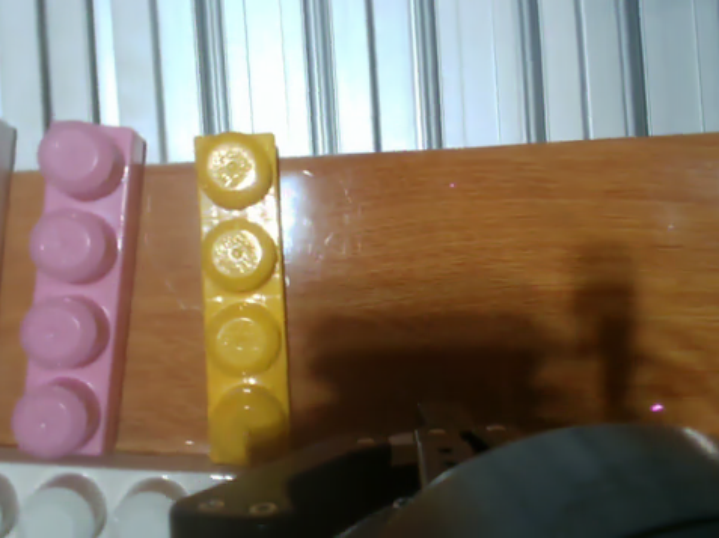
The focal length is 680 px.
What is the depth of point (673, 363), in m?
0.29
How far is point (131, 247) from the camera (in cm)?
27.1
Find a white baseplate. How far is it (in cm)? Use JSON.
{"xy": [134, 513], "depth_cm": 24.4}
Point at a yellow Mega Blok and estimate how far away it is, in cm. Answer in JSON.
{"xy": [238, 192], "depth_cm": 24.8}
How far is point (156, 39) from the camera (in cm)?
28.4
